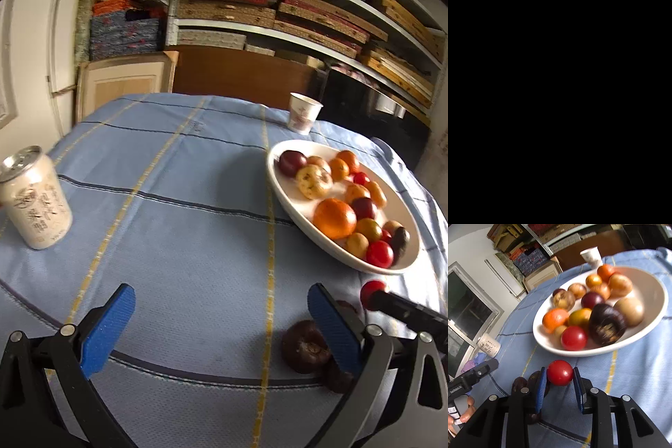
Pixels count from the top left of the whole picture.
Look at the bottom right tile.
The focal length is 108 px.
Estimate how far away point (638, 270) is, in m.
0.14
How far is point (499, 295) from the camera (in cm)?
118.0
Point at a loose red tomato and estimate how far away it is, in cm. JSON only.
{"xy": [560, 372], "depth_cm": 11.3}
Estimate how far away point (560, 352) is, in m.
0.12
